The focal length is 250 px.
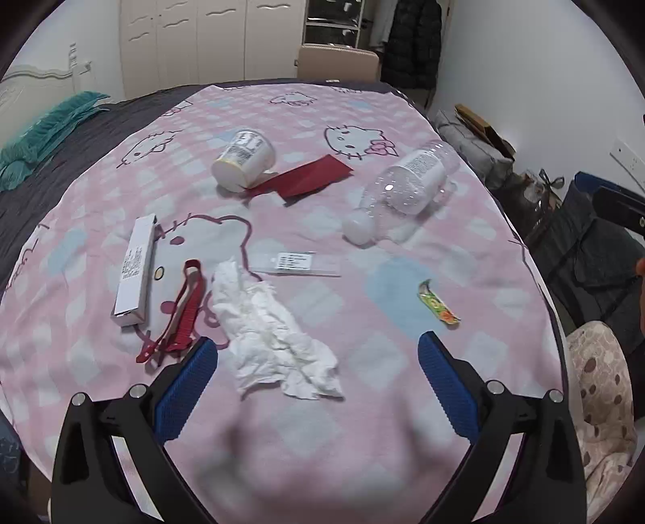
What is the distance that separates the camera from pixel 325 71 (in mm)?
989

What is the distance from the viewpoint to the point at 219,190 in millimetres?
276

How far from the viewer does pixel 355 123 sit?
1.526ft

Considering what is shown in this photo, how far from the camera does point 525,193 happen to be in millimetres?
702

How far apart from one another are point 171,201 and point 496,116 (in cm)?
170.7

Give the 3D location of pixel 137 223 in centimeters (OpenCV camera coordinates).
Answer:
(-19.6, -5.0, 21.1)

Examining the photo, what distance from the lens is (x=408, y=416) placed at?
0.141 metres

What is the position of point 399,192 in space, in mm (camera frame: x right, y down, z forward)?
(81, -78, 233)

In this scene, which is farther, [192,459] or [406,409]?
[406,409]

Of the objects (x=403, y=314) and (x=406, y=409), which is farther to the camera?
(x=403, y=314)

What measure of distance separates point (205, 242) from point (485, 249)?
0.289 metres

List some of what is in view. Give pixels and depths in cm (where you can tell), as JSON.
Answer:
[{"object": "pink blanket", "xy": [363, 254], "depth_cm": 23.1}, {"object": "clear plastic bottle", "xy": [403, 189]}, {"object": "small candy wrapper", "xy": [439, 307], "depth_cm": 19.9}, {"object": "paper cup", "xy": [244, 159], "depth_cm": 24.9}, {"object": "clear label strip", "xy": [298, 263]}, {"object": "red paper", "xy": [306, 177], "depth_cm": 29.5}]

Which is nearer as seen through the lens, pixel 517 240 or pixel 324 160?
pixel 517 240

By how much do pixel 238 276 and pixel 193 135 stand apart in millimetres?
405

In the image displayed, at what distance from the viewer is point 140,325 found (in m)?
0.163

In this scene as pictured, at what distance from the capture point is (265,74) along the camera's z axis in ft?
4.443

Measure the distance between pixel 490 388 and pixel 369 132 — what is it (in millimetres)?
483

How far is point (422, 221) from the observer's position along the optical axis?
0.267m
